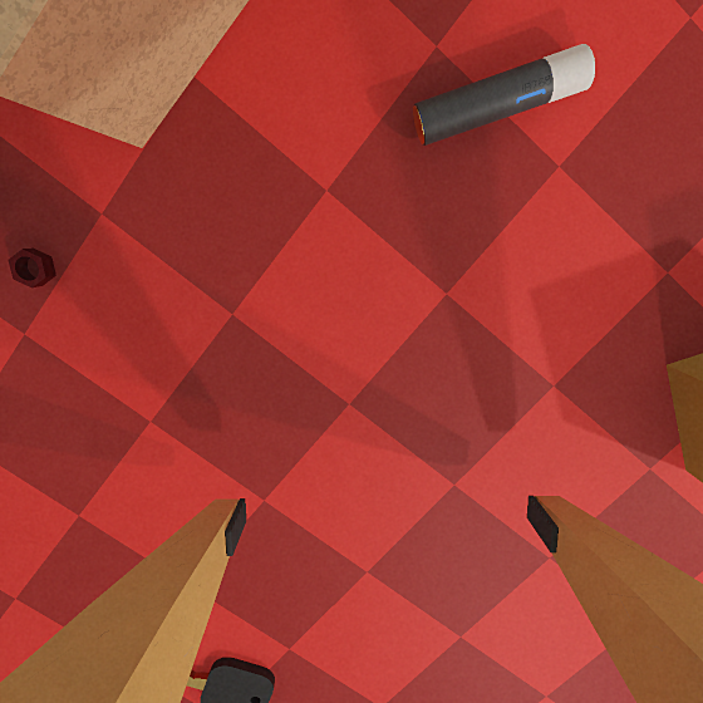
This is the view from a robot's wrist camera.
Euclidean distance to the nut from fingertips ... 13 cm
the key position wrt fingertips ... 6 cm to the left, 9 cm down, 2 cm forward
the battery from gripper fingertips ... 12 cm
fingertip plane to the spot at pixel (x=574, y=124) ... 1 cm
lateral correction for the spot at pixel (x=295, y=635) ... left
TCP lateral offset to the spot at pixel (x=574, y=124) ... 5 cm to the right
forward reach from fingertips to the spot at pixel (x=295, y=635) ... 2 cm
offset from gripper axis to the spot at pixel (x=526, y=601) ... 5 cm to the right, 5 cm down
